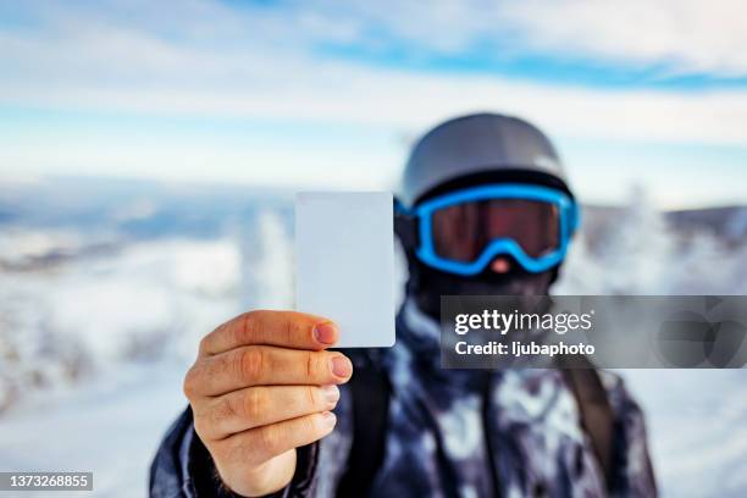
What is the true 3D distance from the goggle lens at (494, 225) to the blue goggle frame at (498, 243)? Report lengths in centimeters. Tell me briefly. ~2.3 cm
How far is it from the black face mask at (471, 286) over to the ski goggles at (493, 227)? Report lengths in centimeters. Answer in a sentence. It comes to 7.6 cm.
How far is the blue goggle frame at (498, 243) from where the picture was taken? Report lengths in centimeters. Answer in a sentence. It's 103.5 cm away.
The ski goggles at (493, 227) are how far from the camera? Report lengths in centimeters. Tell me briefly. Depth: 104.1 cm.
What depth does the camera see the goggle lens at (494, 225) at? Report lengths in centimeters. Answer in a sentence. The camera is 104.1 cm from the goggle lens at (494, 225).
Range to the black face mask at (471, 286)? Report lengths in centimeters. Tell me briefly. Maybe 105.4 cm.
